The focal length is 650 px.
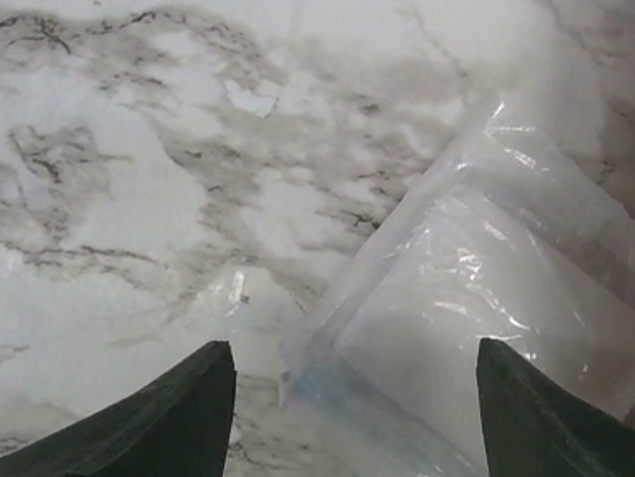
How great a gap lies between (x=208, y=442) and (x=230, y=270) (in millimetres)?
77

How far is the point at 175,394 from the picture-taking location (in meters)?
0.111

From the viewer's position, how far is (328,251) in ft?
0.640

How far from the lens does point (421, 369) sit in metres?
0.186

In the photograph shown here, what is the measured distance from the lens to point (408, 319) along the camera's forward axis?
0.186 metres

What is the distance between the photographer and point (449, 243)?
0.185 meters

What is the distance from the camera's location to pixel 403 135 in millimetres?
196

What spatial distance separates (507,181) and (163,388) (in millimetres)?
119

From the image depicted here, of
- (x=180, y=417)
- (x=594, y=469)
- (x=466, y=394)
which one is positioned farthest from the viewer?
(x=466, y=394)

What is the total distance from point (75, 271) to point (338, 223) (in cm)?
7.9

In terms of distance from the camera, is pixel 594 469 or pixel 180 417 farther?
pixel 180 417

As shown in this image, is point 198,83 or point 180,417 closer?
point 180,417

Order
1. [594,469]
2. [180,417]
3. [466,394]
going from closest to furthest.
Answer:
[594,469]
[180,417]
[466,394]

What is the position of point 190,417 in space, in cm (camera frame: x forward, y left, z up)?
(11.4, 2.2, -3.1)

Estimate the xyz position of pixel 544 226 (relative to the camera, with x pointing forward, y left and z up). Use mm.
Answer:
(191, -68, 4)

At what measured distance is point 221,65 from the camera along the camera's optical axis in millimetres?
200

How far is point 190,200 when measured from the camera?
19.9 centimetres

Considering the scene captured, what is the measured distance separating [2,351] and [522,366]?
0.155m

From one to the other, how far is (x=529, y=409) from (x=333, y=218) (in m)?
0.109

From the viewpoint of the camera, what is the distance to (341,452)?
192mm

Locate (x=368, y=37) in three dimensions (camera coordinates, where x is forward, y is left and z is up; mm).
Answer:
(198, -16, 60)
